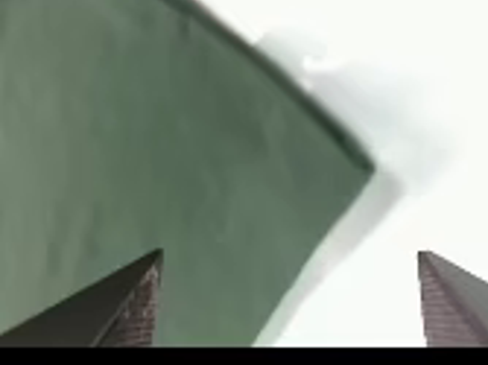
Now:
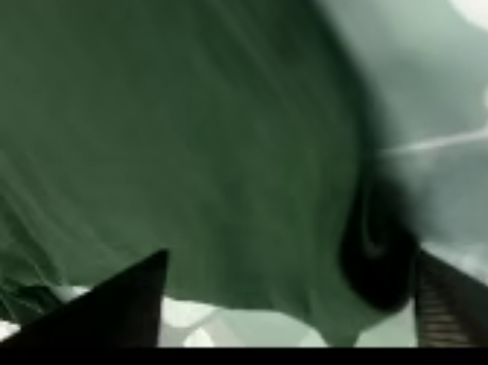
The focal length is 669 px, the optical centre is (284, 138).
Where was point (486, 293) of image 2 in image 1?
on the gripper
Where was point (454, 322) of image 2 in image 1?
on the gripper
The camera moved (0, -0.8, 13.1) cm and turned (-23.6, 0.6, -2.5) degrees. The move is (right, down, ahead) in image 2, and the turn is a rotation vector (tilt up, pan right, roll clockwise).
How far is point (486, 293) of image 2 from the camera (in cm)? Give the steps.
In image 1: it moves with the camera, so can't triangulate
Estimated depth ≈ 16.0 cm
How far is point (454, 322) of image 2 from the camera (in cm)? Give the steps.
In image 1: it moves with the camera, so can't triangulate
Estimated depth ≈ 16.1 cm
